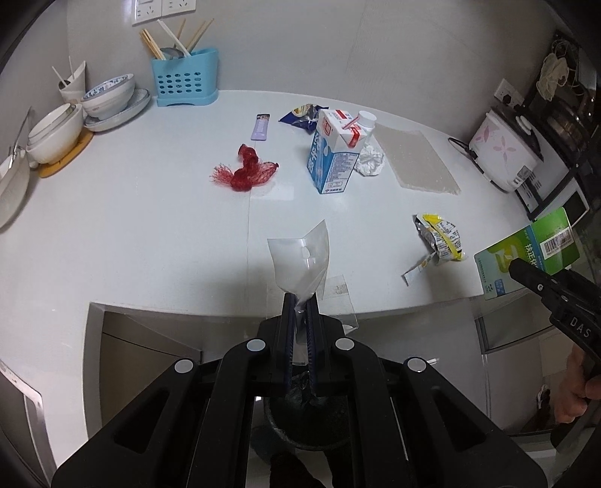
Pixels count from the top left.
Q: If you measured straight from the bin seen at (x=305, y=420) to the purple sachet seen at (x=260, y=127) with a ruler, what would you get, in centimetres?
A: About 80.4 centimetres apart.
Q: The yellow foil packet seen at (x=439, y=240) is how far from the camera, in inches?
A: The depth is 11.9 inches.
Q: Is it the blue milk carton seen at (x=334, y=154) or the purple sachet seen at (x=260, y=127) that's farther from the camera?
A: The purple sachet is farther.
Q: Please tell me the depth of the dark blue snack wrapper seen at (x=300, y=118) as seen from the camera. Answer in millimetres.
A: Maybe 409 millimetres.
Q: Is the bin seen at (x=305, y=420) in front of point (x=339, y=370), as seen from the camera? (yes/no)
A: No
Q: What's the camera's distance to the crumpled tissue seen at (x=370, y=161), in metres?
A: It's roughly 0.350 metres from the lens.
